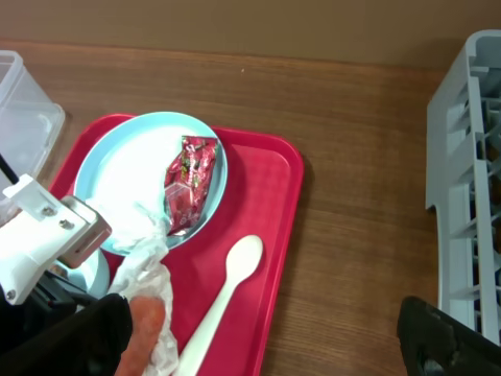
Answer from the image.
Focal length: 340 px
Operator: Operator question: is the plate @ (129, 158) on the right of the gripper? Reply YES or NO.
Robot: NO
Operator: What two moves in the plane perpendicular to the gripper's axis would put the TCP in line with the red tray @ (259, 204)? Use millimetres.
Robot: 4 mm to the left; 107 mm down
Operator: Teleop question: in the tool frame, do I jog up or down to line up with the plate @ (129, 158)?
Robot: down
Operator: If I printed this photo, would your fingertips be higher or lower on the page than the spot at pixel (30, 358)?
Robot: higher
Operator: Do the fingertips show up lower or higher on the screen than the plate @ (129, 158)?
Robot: lower
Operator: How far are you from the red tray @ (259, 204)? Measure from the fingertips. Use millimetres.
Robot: 291 mm
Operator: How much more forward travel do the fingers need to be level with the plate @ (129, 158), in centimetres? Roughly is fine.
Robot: 33 cm
